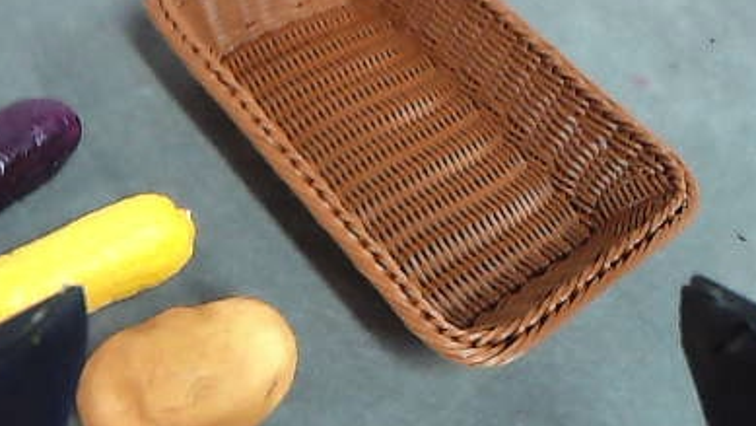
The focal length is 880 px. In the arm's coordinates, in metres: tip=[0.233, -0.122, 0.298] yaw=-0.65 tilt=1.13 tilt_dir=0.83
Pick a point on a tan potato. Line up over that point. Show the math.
Tan potato: at (183, 378)
Where the gripper would land: below the picture
Offset right in the picture ≈ -0.045 m
Offset up in the picture ≈ 0.106 m
Picture right, in the arm's axes = (cos(yaw), sin(yaw)) = (cos(-0.65), sin(-0.65)) = (0.796, -0.605)
Picture up, in the arm's axes = (-sin(yaw), cos(yaw)) = (0.605, 0.796)
Move = offset right × picture right + offset up × picture up = -0.045 × (0.796, -0.605) + 0.106 × (0.605, 0.796) = (0.028, 0.112) m
Target = tip + move = (0.233, -0.122) + (0.028, 0.112) = (0.261, -0.010) m
Distance to move = √(0.028² + 0.112²) = 0.115 m
Lined up before the move (within 0.02 m)? 0.115 ≥ 0.02, so no
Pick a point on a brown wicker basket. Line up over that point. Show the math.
Brown wicker basket: at (422, 133)
Where the gripper would land: below the picture
Offset right in the picture ≈ 0.071 m
Offset up in the picture ≈ 0.305 m
Picture right, in the arm's axes = (cos(yaw), sin(yaw)) = (cos(-0.65), sin(-0.65)) = (0.796, -0.605)
Picture up, in the arm's axes = (-sin(yaw), cos(yaw)) = (0.605, 0.796)
Move = offset right × picture right + offset up × picture up = 0.071 × (0.796, -0.605) + 0.305 × (0.605, 0.796) = (0.241, 0.200) m
Target = tip + move = (0.233, -0.122) + (0.241, 0.200) = (0.474, 0.078) m
Distance to move = √(0.241² + 0.200²) = 0.313 m
Lined up before the move (within 0.02 m)? 0.313 ≥ 0.02, so no
